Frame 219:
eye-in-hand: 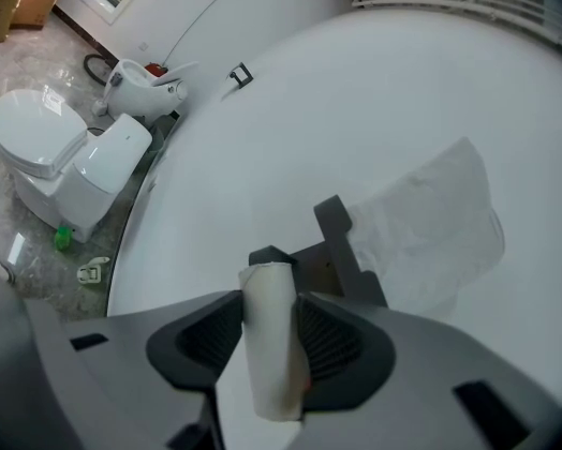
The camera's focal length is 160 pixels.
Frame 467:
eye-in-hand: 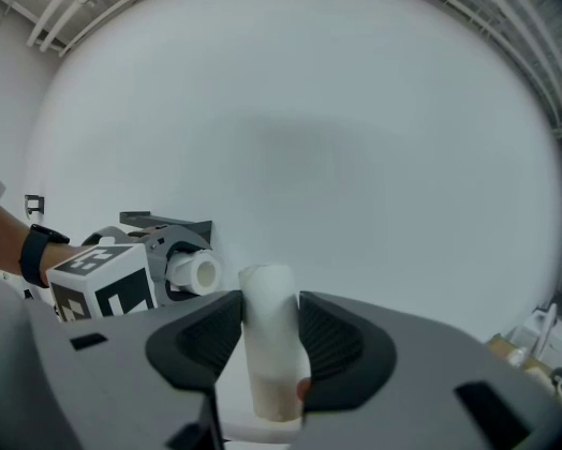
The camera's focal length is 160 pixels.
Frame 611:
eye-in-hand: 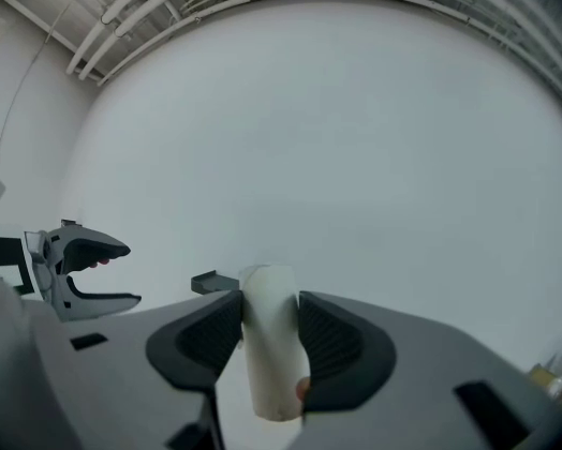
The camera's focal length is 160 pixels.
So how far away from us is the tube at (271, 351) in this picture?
~10.6 centimeters
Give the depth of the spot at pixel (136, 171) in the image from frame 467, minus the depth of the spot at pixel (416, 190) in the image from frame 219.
22.4 centimeters
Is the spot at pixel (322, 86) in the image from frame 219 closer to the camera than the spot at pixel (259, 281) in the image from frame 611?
No
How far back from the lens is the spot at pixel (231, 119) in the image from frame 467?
~28.4 centimeters
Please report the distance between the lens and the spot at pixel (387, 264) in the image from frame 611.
~27.6 centimeters
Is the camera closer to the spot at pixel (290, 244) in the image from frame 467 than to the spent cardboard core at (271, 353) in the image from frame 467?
No
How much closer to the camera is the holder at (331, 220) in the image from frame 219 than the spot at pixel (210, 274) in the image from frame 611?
22.2 centimeters
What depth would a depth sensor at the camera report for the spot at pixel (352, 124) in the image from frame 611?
~30.5 centimeters
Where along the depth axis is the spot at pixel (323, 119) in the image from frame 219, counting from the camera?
~26.6 centimeters
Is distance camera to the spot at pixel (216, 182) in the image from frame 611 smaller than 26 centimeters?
No
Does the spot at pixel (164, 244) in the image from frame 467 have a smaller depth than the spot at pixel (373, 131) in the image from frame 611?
Yes
